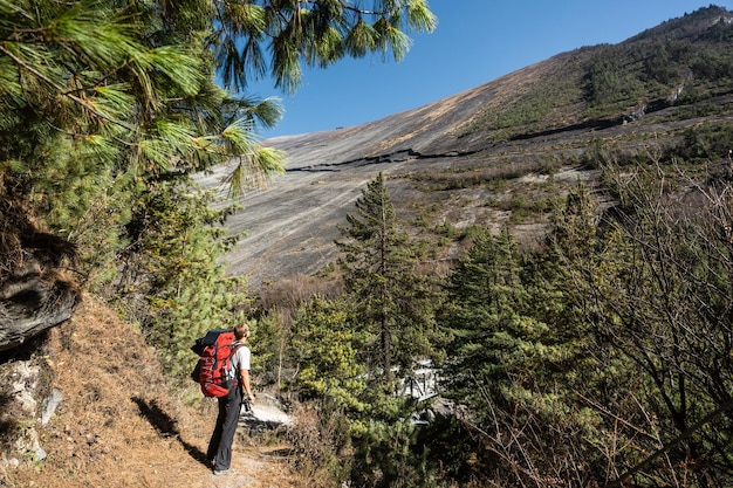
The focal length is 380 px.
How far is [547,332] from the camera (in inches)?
293

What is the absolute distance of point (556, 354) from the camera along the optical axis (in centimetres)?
637

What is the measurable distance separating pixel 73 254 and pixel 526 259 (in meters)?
12.6

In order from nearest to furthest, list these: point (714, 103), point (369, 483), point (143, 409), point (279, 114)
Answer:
1. point (279, 114)
2. point (143, 409)
3. point (369, 483)
4. point (714, 103)

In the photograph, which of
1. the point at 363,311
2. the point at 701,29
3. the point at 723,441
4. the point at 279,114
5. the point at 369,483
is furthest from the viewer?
the point at 701,29

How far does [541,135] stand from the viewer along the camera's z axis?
133 ft

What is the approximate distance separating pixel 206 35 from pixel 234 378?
316 cm

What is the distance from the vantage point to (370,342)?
1088 cm

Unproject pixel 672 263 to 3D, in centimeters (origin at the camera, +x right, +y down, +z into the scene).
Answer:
(198, 13, 244)

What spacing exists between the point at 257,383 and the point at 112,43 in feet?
55.4

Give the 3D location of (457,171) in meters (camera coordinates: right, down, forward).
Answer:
(8.86, -7.08, 36.88)

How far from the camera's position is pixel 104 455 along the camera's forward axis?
3402 millimetres

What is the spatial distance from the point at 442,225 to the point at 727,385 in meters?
23.9

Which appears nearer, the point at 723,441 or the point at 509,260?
the point at 723,441

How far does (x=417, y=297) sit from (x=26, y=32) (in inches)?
431

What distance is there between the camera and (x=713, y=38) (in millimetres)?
49719

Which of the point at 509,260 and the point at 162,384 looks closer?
the point at 162,384

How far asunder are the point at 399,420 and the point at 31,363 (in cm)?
537

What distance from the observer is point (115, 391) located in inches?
165

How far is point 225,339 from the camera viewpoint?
3.61 meters

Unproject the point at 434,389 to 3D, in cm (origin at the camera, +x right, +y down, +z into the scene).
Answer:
(203, 430, 1120)

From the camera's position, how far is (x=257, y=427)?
7.44m

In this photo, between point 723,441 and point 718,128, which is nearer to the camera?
point 723,441
